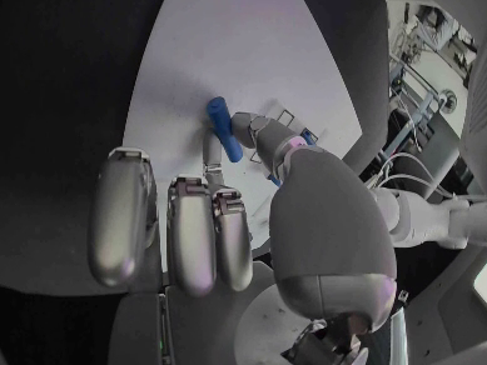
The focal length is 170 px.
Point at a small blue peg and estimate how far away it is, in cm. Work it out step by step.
Position in the image: (222, 126)
Endpoints: (213, 99), (234, 162)
Apparent span = √((234 − 213)² + (162 − 99)²) = 66 px
Physical span ≈ 5.2 cm
Depth = focal length × physical span ÷ apparent span = 170 × 5.2 ÷ 66 = 13.4 cm
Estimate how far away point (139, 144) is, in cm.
11.2
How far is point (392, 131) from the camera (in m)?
1.572
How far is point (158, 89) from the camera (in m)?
0.097
